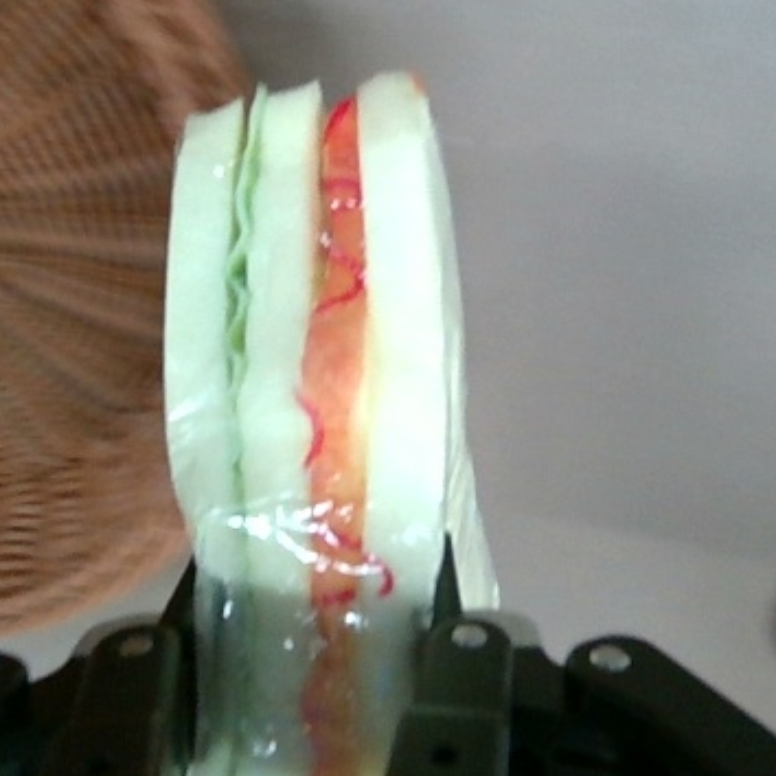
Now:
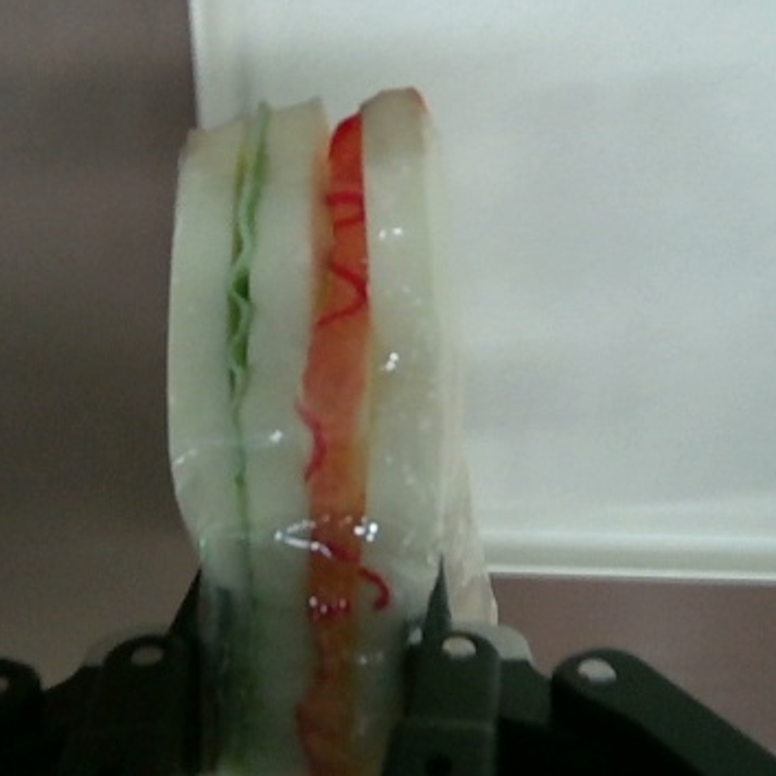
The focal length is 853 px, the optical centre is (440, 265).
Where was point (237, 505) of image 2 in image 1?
moved
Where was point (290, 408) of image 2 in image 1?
moved
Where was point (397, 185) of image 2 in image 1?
moved
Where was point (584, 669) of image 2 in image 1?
on the gripper
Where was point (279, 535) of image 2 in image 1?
moved
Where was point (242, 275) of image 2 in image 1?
moved
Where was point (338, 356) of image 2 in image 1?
moved
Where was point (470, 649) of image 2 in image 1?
on the gripper
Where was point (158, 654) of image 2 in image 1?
on the gripper
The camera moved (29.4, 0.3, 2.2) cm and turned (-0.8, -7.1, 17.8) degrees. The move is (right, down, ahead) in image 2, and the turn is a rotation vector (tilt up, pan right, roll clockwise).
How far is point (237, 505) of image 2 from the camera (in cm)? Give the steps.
Match in image 1: it moved, so can't triangulate
Estimated depth ≈ 14.0 cm
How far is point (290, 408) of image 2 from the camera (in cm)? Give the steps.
Match in image 1: it moved, so can't triangulate
Estimated depth ≈ 14.2 cm
